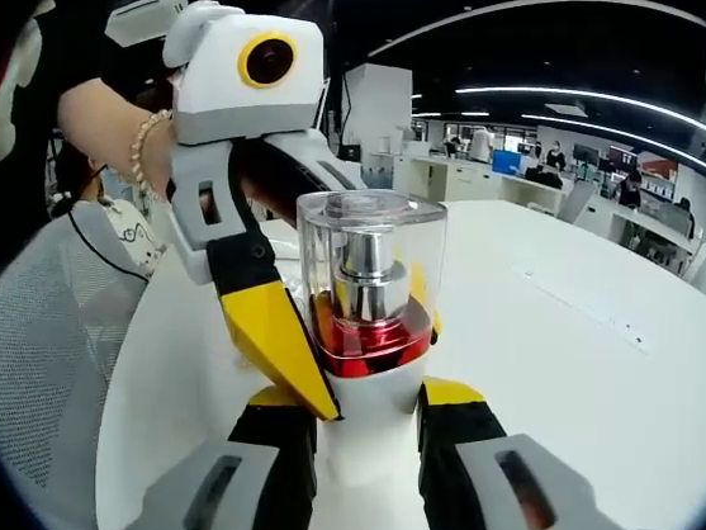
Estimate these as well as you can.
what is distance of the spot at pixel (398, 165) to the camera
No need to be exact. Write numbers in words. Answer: Three hundred sixty centimetres.
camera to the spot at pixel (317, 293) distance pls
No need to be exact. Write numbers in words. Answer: Eight centimetres.
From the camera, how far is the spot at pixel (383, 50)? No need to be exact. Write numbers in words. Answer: Three hundred forty centimetres.
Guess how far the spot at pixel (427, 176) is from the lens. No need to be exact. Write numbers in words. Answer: Three hundred sixty-six centimetres.
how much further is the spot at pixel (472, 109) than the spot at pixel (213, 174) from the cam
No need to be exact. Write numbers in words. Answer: Four hundred sixty-one centimetres.
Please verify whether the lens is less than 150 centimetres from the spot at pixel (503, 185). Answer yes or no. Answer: No.
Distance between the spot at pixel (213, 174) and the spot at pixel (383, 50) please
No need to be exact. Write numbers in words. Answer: Four hundred eighty-eight centimetres.
